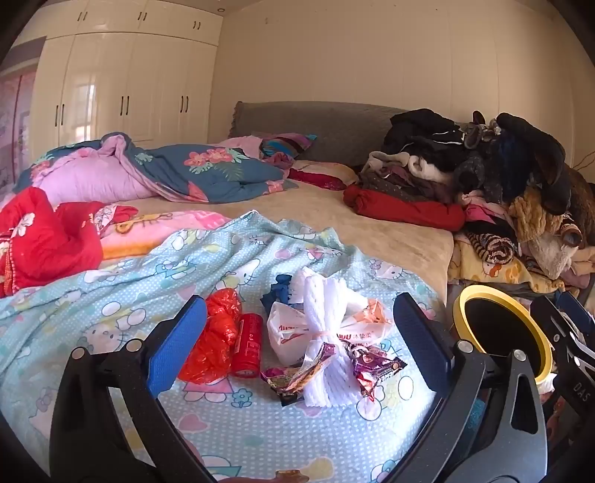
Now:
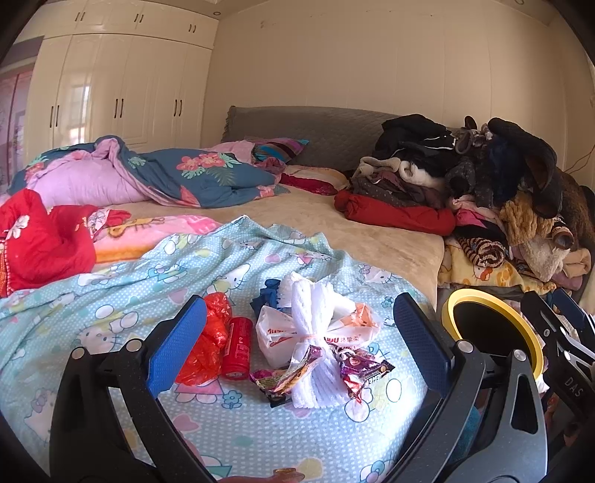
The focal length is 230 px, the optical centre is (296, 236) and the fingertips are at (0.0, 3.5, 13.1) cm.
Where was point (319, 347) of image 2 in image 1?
[333, 345]
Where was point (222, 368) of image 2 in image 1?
[232, 365]
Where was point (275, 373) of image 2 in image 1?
[287, 372]
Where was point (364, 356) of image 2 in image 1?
[376, 353]
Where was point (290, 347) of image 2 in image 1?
[302, 344]
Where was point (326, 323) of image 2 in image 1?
[339, 320]
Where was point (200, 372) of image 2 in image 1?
[209, 370]
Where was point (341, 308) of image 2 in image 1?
[354, 304]
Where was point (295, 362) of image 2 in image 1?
[308, 360]
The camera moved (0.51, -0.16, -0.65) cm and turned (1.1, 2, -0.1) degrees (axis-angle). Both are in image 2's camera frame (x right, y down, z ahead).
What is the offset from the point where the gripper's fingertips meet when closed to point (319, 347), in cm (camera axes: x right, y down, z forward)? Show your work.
Match in image 1: (333, 345)
Lens distortion: small
Corrected for the turn = (333, 345) rotated by (-1.1, -2, 0.1) degrees = (325, 350)
Disparity in x = 325 − 319 = 6 px, too small to triangulate
Depth by eye ≈ 19.3 cm
Right of the camera ≈ 2.1 cm
Down from the camera ≈ 10.3 cm
Offset = (right, down, depth) − fingertips = (2.1, 10.3, 19.3) − (0.0, 3.5, 13.1) = (2.1, 6.8, 6.2) cm
Is that point where the fingertips would close? no
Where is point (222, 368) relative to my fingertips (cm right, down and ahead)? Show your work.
Match in image 1: (232, 365)
Lens distortion: too large to triangulate
Depth by eye ≈ 22.1 cm
Right of the camera ≈ -8.5 cm
Down from the camera ≈ 15.0 cm
Offset = (right, down, depth) − fingertips = (-8.5, 15.0, 22.1) − (0.0, 3.5, 13.1) = (-8.5, 11.5, 9.0) cm
Is that point where the fingertips would close? no
